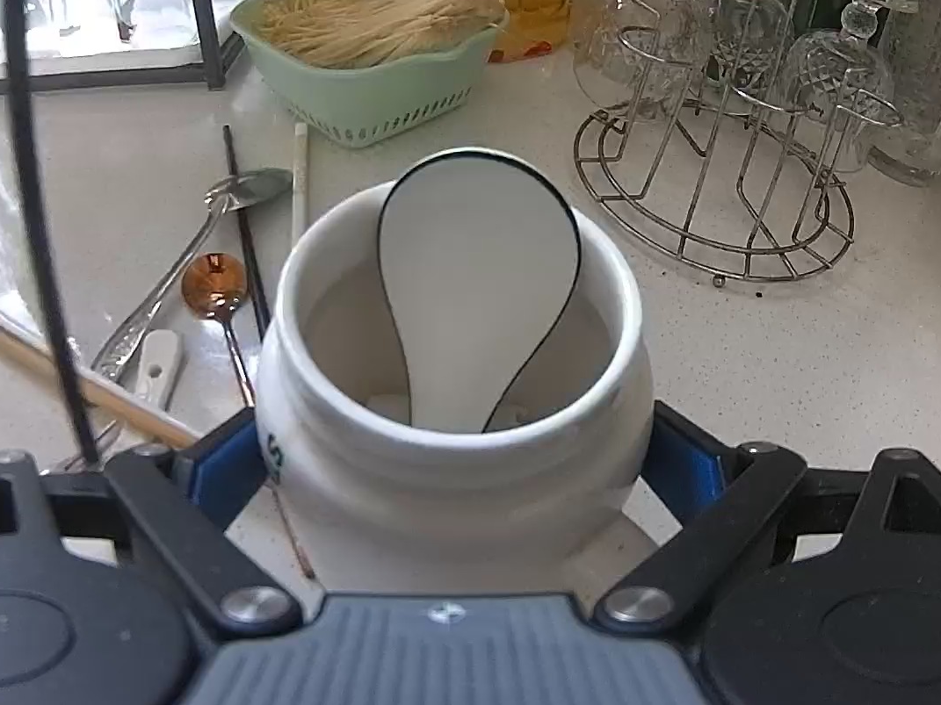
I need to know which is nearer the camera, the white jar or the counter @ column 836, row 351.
The white jar.
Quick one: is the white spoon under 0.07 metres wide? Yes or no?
Yes.
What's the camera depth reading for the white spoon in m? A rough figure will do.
0.12 metres.
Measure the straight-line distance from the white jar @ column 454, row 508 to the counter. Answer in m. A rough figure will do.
0.25 metres.
